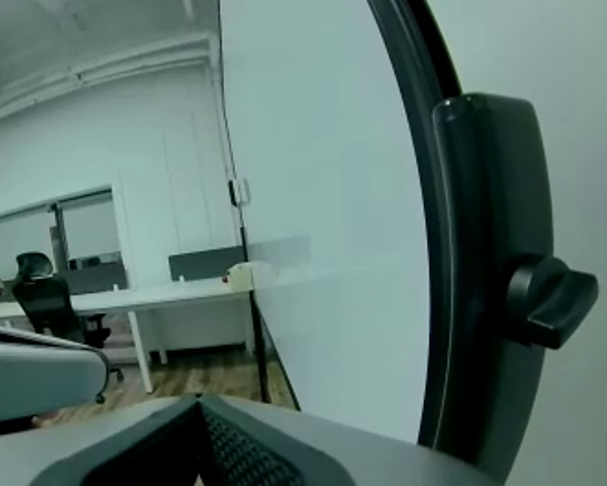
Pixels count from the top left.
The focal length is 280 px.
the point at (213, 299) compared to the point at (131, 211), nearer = the point at (213, 299)
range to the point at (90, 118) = 2.05 meters
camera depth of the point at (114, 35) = 2.04 meters
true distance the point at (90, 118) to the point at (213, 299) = 2.18 meters
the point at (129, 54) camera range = 1.80 meters
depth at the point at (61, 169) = 2.00 meters
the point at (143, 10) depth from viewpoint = 2.02 meters
